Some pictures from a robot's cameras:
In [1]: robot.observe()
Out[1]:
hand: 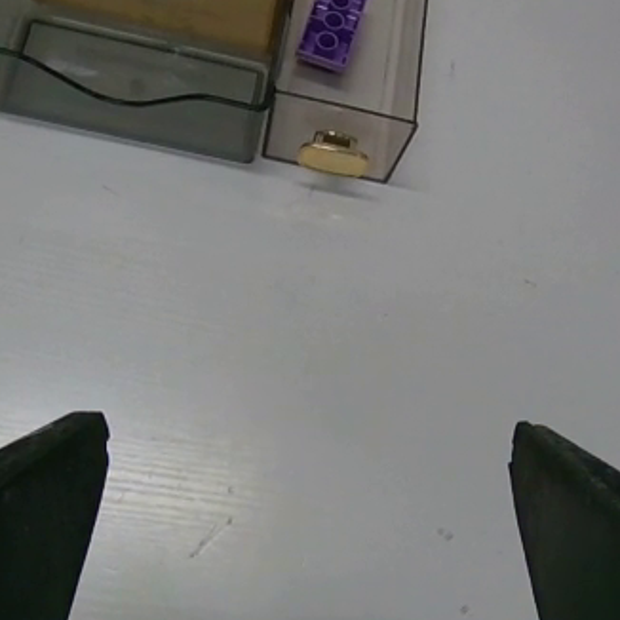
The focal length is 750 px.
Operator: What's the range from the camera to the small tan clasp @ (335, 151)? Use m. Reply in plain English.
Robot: Seen from the camera, the small tan clasp @ (335, 151) lies at a depth of 0.412 meters.
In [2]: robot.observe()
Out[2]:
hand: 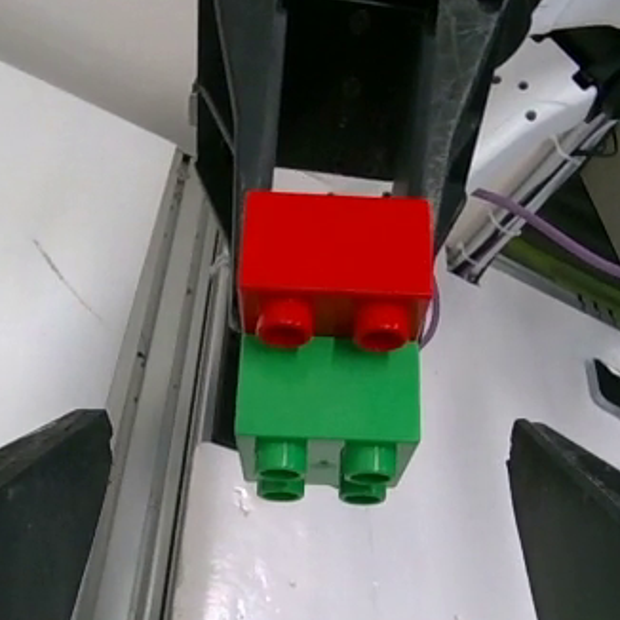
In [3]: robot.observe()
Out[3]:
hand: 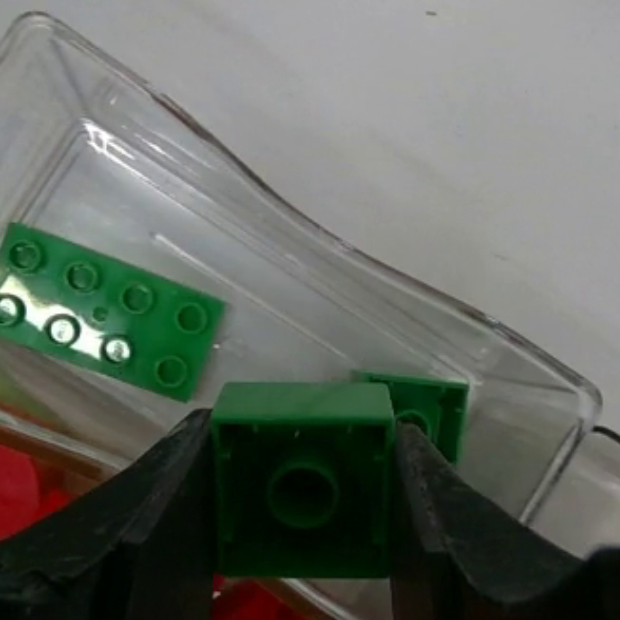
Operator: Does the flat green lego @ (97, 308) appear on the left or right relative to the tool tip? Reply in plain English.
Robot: Compared with the jaws, the flat green lego @ (97, 308) is off to the left.
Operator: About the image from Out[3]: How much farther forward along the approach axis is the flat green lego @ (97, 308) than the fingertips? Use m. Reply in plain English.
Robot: Measured along the approach axis, the fingertips are short of the flat green lego @ (97, 308) by 0.060 meters.
